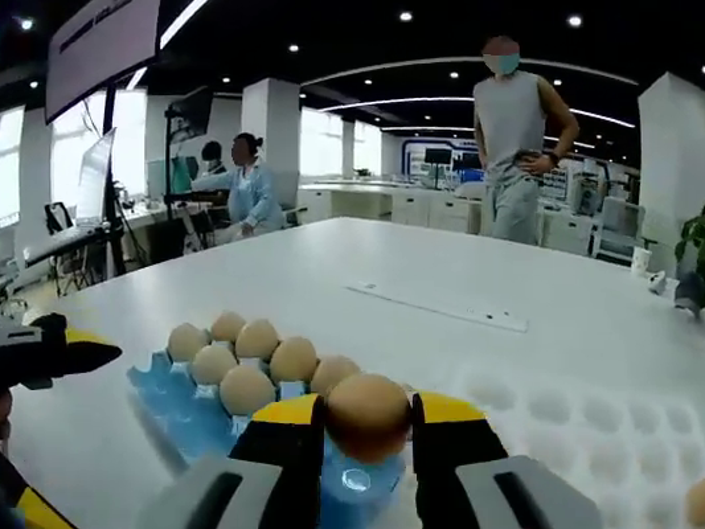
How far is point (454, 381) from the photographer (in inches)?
8.00

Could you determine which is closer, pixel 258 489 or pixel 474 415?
pixel 258 489

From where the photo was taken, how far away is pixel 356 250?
0.705m

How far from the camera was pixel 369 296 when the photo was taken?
0.444 metres

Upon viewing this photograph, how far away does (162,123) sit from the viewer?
3490 millimetres

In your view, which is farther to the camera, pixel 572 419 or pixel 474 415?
pixel 572 419

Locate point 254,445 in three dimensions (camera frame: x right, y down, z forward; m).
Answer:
(-0.028, 0.051, 0.064)

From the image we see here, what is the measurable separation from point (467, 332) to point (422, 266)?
0.266 meters

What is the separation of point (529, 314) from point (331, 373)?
1.129ft

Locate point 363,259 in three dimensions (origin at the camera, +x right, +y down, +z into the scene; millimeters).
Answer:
(24, -10, 629)

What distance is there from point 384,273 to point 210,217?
228.0 cm

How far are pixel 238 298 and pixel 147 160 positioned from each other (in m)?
4.750

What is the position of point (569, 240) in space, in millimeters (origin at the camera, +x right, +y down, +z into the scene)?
(1936, -223, 1945)

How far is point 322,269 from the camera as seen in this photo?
565 mm

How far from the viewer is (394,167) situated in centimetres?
629.1

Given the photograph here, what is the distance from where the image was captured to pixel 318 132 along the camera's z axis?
5691 mm

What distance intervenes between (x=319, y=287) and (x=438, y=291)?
20.4 centimetres

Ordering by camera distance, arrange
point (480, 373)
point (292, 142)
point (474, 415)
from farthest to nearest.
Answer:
point (292, 142), point (480, 373), point (474, 415)

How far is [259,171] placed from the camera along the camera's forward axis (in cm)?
200.7

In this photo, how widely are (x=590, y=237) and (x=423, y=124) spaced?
500.7 cm

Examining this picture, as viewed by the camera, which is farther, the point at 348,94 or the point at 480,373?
the point at 348,94

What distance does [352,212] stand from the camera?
11.539ft

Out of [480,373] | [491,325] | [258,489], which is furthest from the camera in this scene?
[491,325]
